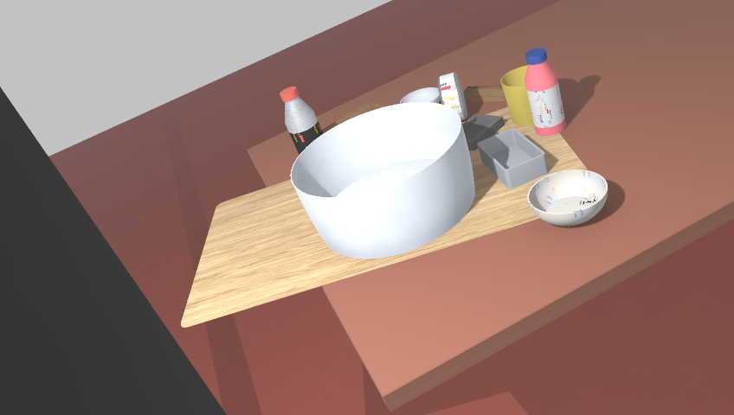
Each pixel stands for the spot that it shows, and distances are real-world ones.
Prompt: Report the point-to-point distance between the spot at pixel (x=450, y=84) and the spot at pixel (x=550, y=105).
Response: 193 mm

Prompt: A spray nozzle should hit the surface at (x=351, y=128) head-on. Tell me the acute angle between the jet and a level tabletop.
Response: 1 degree

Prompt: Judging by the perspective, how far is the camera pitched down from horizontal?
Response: 30 degrees

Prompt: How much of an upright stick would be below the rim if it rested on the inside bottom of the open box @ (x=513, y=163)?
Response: 28 mm

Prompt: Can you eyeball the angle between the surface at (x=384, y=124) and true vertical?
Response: 1 degree

